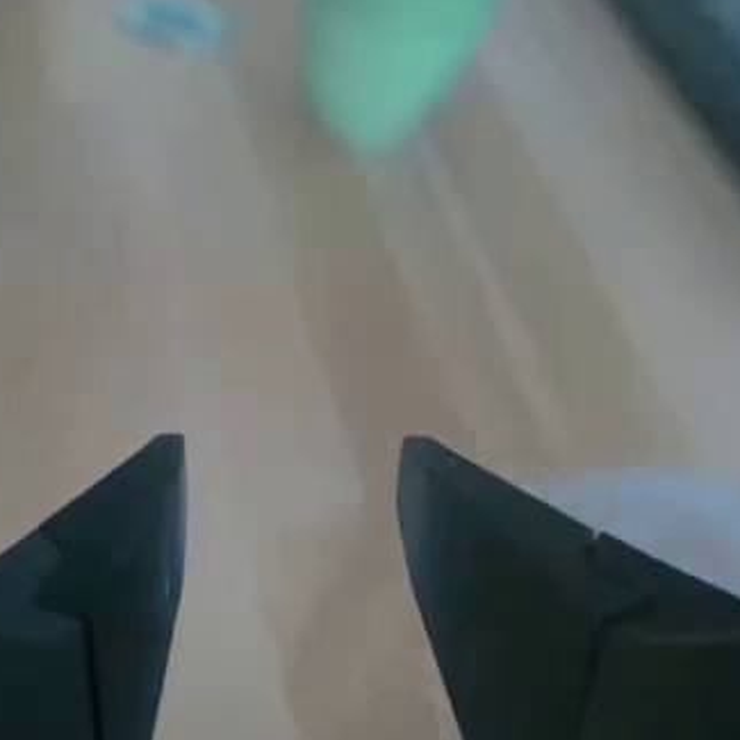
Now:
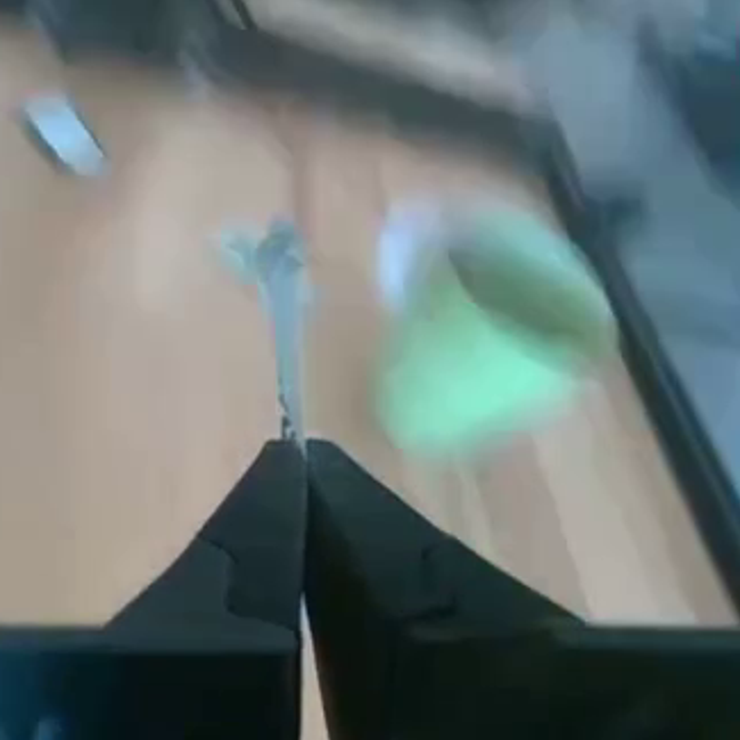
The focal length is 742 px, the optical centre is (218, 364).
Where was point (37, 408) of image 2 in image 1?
out of view
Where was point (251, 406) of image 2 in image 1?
[190, 155]
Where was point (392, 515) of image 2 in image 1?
on the gripper
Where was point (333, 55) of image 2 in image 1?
out of view
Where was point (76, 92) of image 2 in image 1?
out of view
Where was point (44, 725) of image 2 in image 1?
on the gripper
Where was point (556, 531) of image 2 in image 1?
[539, 180]
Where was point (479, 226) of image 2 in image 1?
out of view
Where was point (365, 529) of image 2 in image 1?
on the gripper
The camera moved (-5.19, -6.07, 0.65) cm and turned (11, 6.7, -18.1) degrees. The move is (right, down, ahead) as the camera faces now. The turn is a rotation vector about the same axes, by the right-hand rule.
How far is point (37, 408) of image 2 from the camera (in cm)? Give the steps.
In image 1: out of view, so can't triangulate
Depth by eye ~ 33.1 cm
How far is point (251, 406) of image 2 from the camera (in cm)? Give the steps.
In image 1: (190, 155)
Lens distortion: small
Corrected for the turn = (190, 155) rotated by (-11, -6.7, 18.1) degrees = (149, 288)
Parallax in y = 288 - 406 = -118 px
Pixels from centre = 288 - 364 = -76 px
Depth = (focal length * move down - pixels from centre * move ahead) / parallax = (742 * (-6.07) - (-76) * 0.65) / (-118) = (-4503.94 - (-49.4)) / (-118) = -4454.54 / (-118) = 37.8 cm
